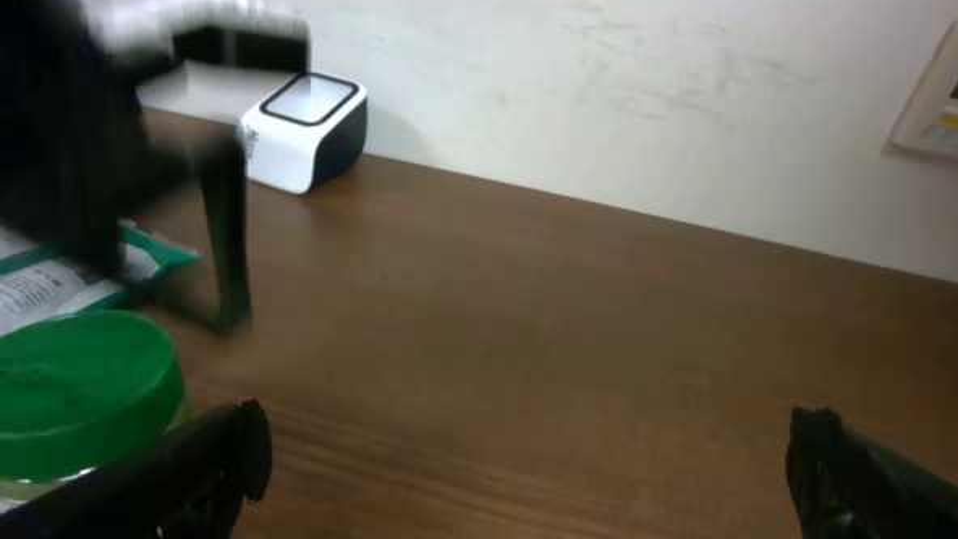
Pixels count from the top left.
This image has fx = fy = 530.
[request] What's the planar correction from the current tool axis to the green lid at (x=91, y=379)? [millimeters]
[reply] Go 156 millimeters to the left and 54 millimeters down.
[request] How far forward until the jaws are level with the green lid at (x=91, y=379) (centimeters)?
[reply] Close to 8.1 centimeters.
